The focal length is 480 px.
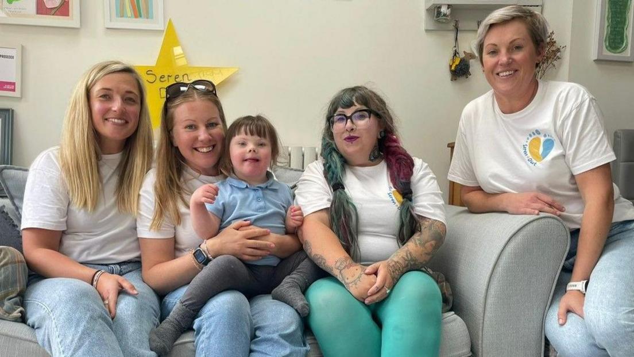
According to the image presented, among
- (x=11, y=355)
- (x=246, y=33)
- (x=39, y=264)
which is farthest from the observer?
(x=246, y=33)

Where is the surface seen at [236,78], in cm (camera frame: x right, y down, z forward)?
(-41, -51, 242)

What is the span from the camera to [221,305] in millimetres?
1140

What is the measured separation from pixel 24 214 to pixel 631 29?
2941 mm

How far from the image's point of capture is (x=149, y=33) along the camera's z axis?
7.73ft

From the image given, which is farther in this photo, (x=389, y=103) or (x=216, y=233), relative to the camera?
(x=389, y=103)

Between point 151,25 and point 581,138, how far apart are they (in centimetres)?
195

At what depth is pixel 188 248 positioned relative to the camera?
1429mm

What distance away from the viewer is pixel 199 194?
50.6 inches

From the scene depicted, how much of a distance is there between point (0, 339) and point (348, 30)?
1.99m

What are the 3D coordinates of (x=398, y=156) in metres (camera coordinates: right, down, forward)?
(0.26, -0.07, 1.49)

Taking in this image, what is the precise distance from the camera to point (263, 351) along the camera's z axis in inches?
43.6

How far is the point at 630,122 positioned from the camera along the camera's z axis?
2.65m

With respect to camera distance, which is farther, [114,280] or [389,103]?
[389,103]

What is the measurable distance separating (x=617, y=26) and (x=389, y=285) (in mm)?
2240

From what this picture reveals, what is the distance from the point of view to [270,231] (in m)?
1.42

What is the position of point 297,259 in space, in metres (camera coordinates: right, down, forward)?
(-0.06, 0.24, 1.41)

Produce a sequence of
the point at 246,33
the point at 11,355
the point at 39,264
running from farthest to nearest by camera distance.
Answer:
the point at 246,33, the point at 39,264, the point at 11,355

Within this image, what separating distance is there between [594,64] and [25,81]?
9.61 feet

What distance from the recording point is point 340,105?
1495mm

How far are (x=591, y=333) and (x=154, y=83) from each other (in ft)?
6.83

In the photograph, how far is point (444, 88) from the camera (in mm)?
2541

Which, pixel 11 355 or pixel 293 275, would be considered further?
pixel 293 275
